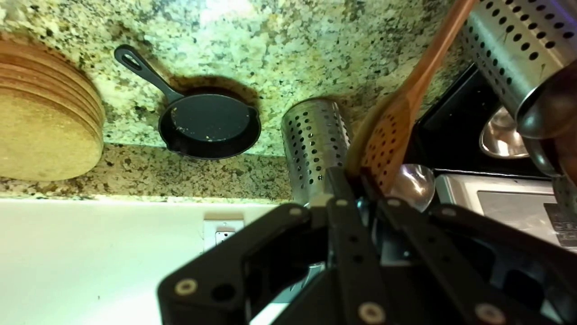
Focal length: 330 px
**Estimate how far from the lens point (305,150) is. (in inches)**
The depth is 19.7 in.

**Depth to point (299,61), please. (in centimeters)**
Its depth is about 47.5 cm.

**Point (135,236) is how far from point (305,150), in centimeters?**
Estimated: 30.2 cm.

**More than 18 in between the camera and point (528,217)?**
yes

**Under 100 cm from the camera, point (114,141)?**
yes

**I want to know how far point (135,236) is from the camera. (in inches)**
Roughly 20.7 in from the viewpoint.

